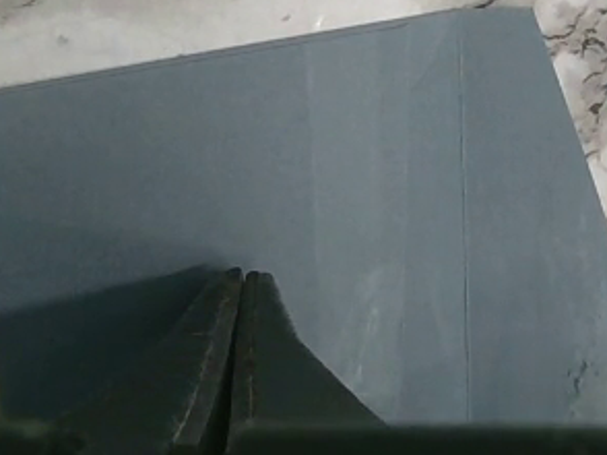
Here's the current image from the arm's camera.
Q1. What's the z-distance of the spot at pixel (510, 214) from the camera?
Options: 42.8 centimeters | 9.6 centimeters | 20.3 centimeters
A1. 20.3 centimeters

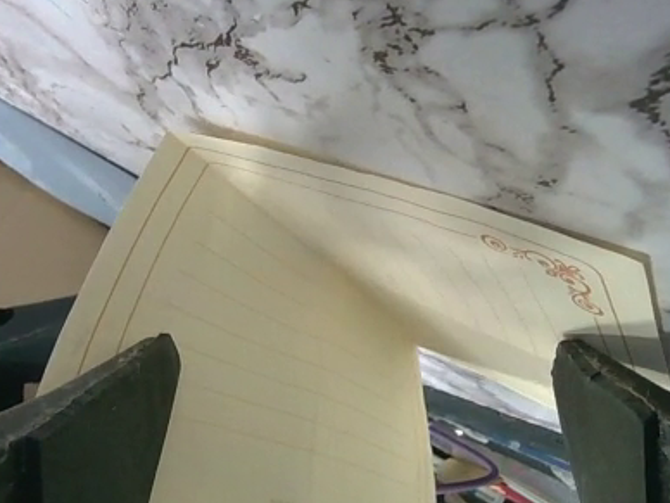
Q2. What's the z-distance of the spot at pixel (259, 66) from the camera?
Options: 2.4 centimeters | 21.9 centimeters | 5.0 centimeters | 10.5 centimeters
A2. 10.5 centimeters

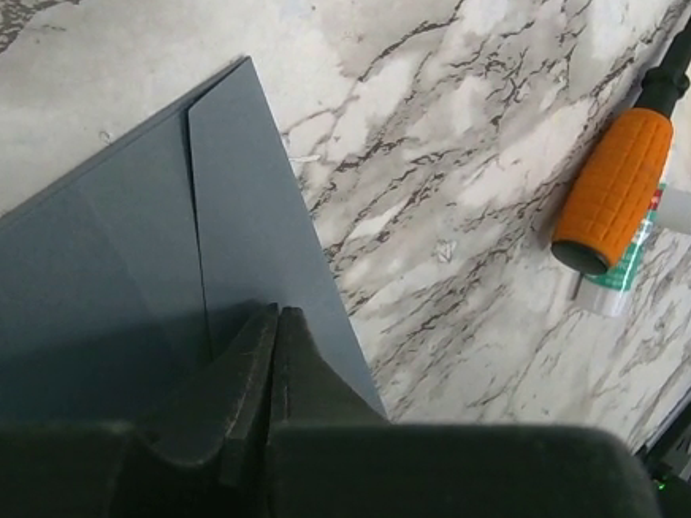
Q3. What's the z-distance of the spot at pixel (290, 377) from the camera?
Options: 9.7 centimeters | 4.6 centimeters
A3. 9.7 centimeters

